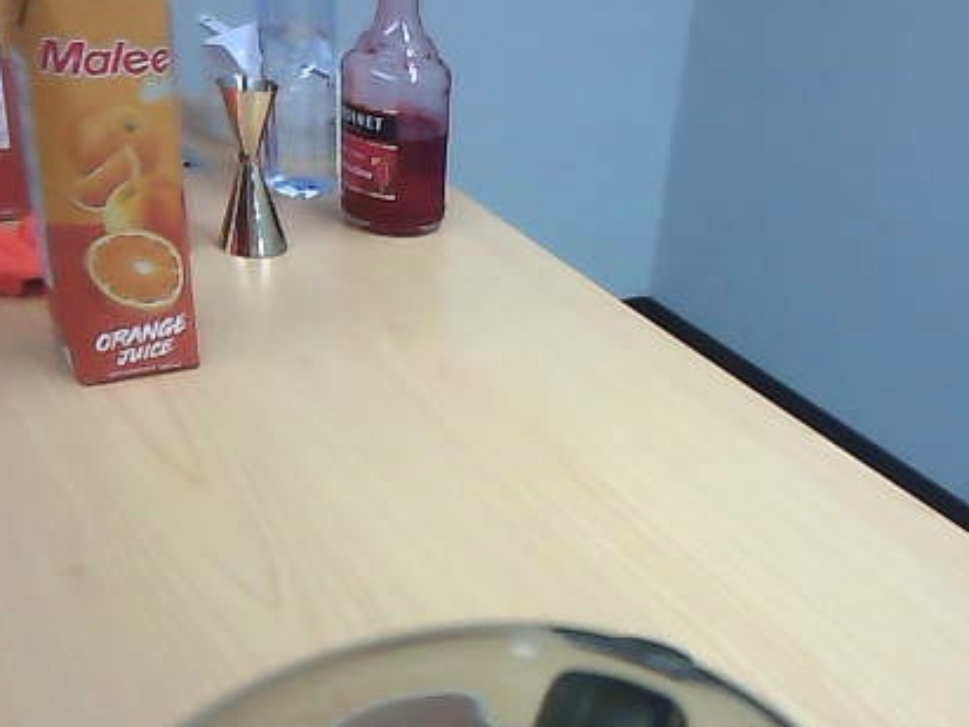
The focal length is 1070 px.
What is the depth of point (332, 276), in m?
0.825
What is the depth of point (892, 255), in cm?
192.2
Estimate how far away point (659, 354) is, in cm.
78.6
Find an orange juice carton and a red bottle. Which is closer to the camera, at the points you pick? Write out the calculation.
Orange juice carton: at (92, 59), depth ≈ 54.6 cm
Red bottle: at (396, 78), depth ≈ 84.4 cm
Depths: 54.6 < 84.4
Closer: orange juice carton
